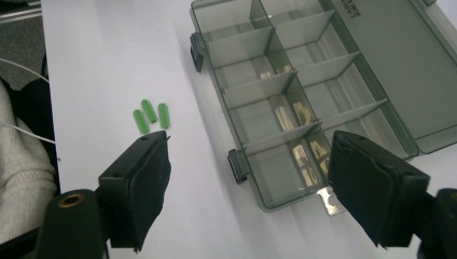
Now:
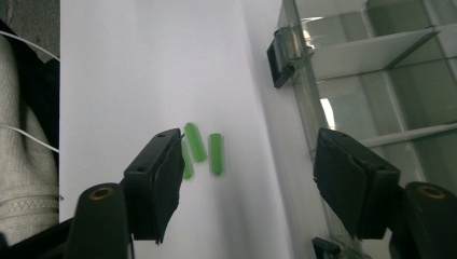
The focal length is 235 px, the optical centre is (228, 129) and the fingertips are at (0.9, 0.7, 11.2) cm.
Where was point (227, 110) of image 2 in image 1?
[168, 88]
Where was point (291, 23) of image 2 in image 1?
[196, 30]
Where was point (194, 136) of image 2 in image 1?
[148, 107]
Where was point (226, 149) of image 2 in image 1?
[170, 111]
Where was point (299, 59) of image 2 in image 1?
[204, 50]
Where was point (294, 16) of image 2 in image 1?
[197, 27]
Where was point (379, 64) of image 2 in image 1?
[259, 51]
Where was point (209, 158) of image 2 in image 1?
[159, 119]
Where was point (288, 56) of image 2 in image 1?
[198, 49]
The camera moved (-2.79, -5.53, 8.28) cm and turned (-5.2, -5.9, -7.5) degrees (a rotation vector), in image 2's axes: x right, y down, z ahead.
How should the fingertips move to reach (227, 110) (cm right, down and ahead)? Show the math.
In image 1: (168, 88)
Lens distortion: small
With the camera's turn undone = (168, 88) rotated by (5.2, 5.9, 7.5) degrees = (199, 61)
Shift in y = 61 − 110 = -49 px
Pixels from centre = 61 − 129 = -68 px
Depth = (focal length × move down − pixels from centre × move ahead) ÷ shift = (235 × (-5.53) − (-68) × 8.28) ÷ (-49) = (-1299.55 − (-563.04)) ÷ (-49) = -736.51 ÷ (-49) = 15.0 cm
Right of the camera = (x − centre x) × depth ÷ focal length = (227 − 228) × 15.0 ÷ 235 = -0.1 cm
Down from the camera = (y − centre y) × depth ÷ focal length = (110 − 129) × 15.0 ÷ 235 = -1.2 cm
Offset = (right, down, depth) − fingertips = (-0.1, -1.2, 15.0) − (0.9, 0.7, 11.2) = (-1.0, -1.9, 3.8) cm
Between the fingers? no
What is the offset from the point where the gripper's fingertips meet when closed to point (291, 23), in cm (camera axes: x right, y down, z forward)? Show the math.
In image 1: (196, 30)
Lens distortion: small
With the camera's turn undone = (196, 30) rotated by (5.2, 5.9, 7.5) degrees = (235, 3)
Shift in x = 235 − 291 = -56 px
Pixels from centre = 235 − 228 = 7 px
Depth = (focal length × move right − pixels from centre × move ahead) ÷ shift = (235 × (-2.79) − 7 × 8.28) ÷ (-56) = (-655.65 − 57.96) ÷ (-56) = -713.61 ÷ (-56) = 12.7 cm
Right of the camera = (x − centre x) × depth ÷ focal length = (291 − 228) × 12.7 ÷ 235 = 3.4 cm
Down from the camera = (y − centre y) × depth ÷ focal length = (23 − 129) × 12.7 ÷ 235 = -5.7 cm
Offset = (right, down, depth) − fingertips = (3.4, -5.7, 12.7) − (0.9, 0.7, 11.2) = (2.5, -6.4, 1.5) cm
Between the fingers? no
